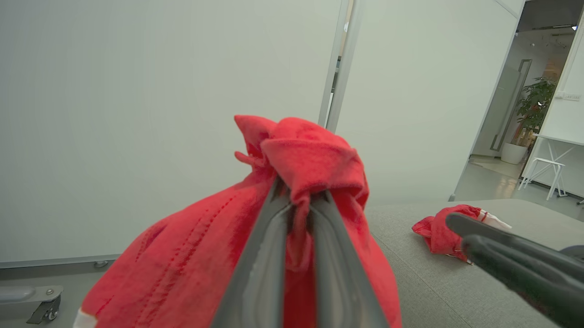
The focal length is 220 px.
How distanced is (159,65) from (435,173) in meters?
1.327

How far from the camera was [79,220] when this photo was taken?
23.69 inches

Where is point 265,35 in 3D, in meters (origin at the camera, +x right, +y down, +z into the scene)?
(-0.078, -0.351, 0.646)

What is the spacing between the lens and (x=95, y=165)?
1.897 ft

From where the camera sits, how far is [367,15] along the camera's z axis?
2.486 ft

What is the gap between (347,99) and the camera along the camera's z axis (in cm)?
83.2

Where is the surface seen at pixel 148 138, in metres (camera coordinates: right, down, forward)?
(-0.397, -0.047, 0.611)

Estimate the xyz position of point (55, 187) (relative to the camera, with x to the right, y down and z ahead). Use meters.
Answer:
(-0.621, 0.083, 0.554)

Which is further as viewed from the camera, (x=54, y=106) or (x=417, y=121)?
(x=417, y=121)

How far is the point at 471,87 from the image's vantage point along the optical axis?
1.106 meters

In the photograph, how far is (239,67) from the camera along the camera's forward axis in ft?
2.121

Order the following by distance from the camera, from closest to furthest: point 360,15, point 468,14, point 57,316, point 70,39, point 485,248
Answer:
1. point 485,248
2. point 70,39
3. point 57,316
4. point 360,15
5. point 468,14

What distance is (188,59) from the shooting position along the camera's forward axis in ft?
1.933

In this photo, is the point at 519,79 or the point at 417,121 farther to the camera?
the point at 519,79

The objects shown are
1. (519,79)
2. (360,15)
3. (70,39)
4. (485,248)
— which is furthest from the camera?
(519,79)

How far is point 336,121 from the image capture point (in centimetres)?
84.3

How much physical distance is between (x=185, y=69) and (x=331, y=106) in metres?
0.488

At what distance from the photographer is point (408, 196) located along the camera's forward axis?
1.173 metres

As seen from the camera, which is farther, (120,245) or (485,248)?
(120,245)

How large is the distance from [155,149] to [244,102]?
0.288 m

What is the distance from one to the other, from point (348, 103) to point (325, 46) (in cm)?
21.9

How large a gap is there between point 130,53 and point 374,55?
0.765m

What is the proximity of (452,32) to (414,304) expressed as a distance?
106.8cm
